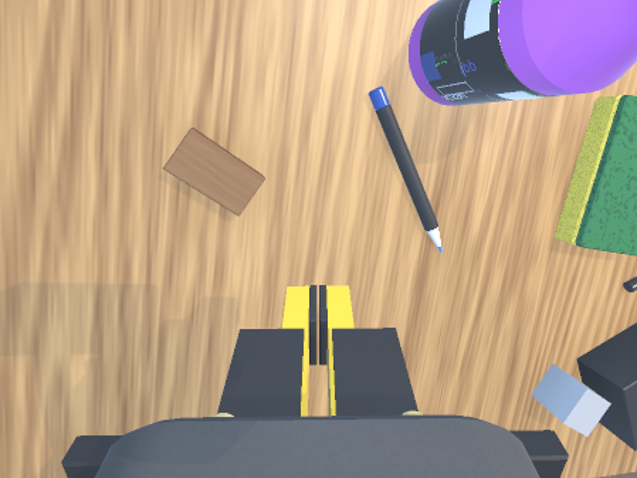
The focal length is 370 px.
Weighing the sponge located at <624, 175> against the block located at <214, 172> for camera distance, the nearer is the block.
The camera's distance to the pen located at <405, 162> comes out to 23.4 centimetres.
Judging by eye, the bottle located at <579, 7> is 12.5 centimetres from the camera.
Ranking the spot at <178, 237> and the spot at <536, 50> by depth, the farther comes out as the spot at <178, 237>.
